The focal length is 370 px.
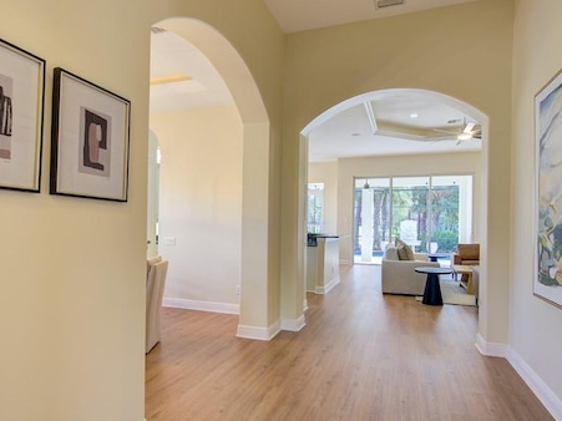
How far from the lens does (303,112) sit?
434 cm

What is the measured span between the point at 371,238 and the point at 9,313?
34.8ft

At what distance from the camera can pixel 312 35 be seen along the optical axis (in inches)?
173

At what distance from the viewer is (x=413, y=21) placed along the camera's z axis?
401 centimetres

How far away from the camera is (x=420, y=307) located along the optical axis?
5.75 m

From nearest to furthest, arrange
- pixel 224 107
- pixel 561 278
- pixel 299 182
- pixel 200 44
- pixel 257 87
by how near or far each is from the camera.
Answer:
pixel 561 278 < pixel 200 44 < pixel 257 87 < pixel 299 182 < pixel 224 107

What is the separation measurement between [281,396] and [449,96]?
128 inches

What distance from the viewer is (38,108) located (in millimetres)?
1454

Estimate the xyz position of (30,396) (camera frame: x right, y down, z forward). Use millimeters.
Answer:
(-1007, 749, 1411)

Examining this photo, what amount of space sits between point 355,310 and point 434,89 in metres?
3.14

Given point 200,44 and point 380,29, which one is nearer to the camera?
point 200,44

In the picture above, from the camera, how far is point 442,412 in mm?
2507

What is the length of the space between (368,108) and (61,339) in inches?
210

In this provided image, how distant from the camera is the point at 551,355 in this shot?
2.62 m

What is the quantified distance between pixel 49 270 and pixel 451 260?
8.86 m

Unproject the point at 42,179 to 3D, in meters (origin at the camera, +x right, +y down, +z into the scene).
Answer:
(-0.98, -0.12, 1.47)

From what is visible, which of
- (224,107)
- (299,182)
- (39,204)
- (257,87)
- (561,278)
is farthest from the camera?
(224,107)

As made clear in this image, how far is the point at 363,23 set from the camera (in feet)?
13.7

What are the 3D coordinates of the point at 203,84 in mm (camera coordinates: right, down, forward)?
(-952, -1539, 4513)

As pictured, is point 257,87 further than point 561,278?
Yes

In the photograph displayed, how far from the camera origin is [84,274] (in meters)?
1.66

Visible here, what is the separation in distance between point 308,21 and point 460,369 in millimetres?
3846

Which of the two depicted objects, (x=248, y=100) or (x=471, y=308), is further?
(x=471, y=308)
